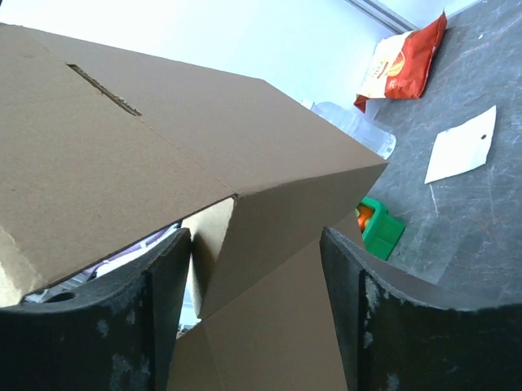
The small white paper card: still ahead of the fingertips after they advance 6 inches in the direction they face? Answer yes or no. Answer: Yes
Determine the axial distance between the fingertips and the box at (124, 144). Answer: About 0.5 inches
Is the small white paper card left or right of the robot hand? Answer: Right
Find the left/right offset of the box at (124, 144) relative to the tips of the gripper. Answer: 2.0 inches left
